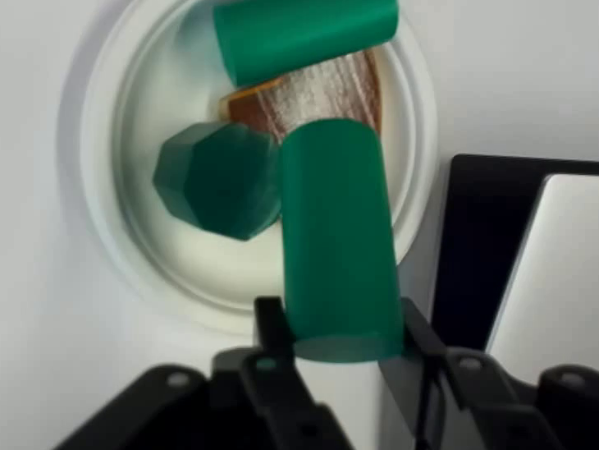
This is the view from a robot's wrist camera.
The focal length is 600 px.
Question: Estimate the distance between the camera and the upright green block.
[A] 19.9 cm
[B] 74.9 cm
[C] 145.5 cm
[D] 38.6 cm
Answer: A

Question: need width of the green cylinder
[A] 4.4 cm
[B] 2.9 cm
Answer: B

Question: Which is nearest the camera out of the plate and the green cylinder?
[A] the plate
[B] the green cylinder
Answer: B

Question: How long is the green cylinder from one end to the other?
[A] 1.4 cm
[B] 3.9 cm
[C] 2.4 cm
[D] 6.6 cm
Answer: D

